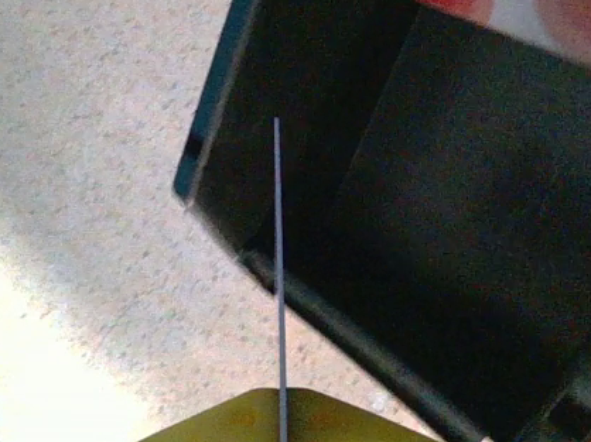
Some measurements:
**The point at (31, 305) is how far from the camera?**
39.0 cm.

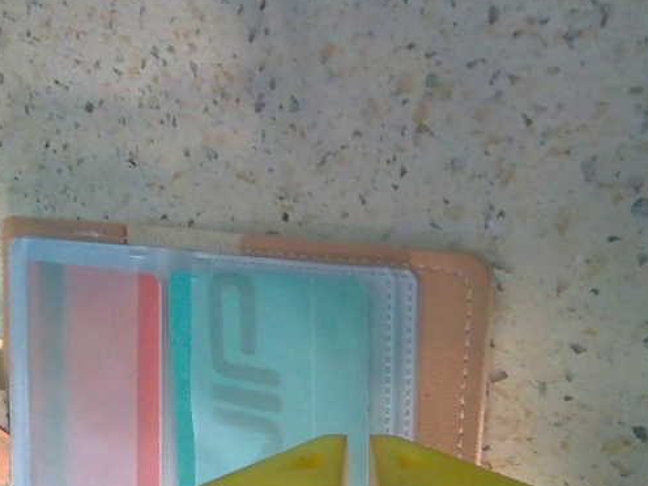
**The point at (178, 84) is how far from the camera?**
13.7 cm.

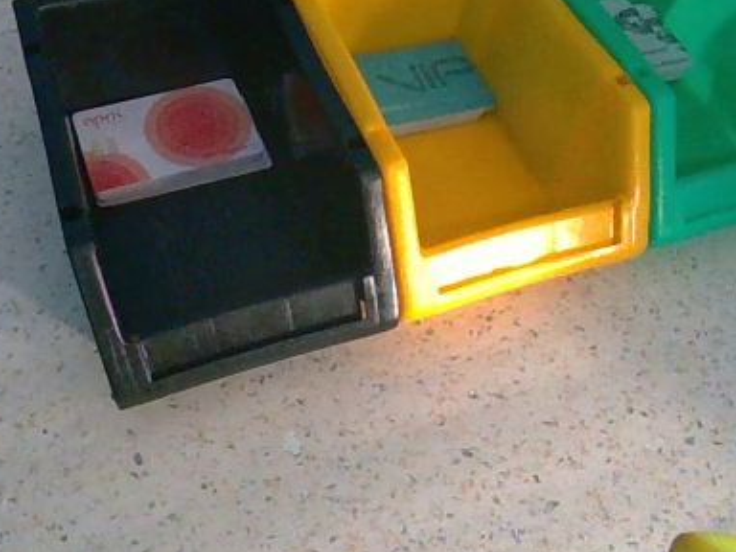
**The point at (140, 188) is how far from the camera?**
35.1 cm.

